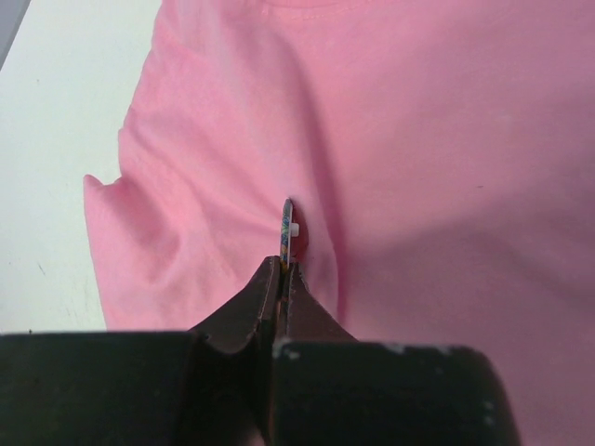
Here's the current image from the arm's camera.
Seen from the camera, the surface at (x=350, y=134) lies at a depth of 6.0 in.
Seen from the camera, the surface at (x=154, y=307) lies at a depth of 9.3 in.
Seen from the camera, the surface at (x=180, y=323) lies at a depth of 8.9 in.
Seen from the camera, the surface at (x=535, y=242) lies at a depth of 4.7 in.
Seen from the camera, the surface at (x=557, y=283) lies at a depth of 4.6 in.
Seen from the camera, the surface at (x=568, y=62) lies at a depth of 4.3 in.
